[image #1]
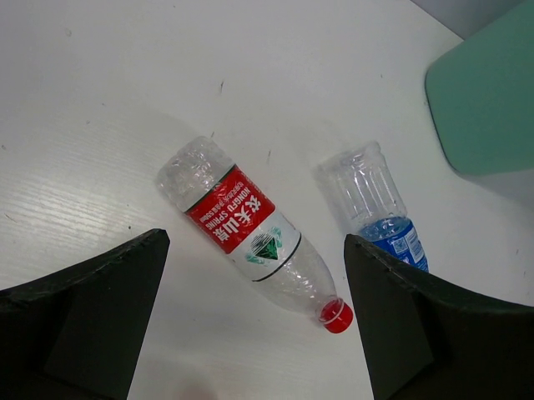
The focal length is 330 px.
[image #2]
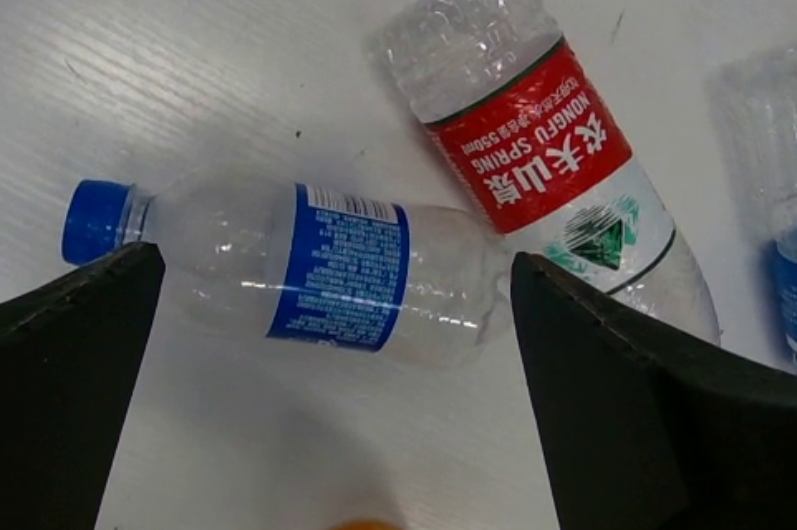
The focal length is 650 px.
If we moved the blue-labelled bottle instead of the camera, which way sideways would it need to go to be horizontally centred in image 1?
left
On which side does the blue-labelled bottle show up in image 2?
left
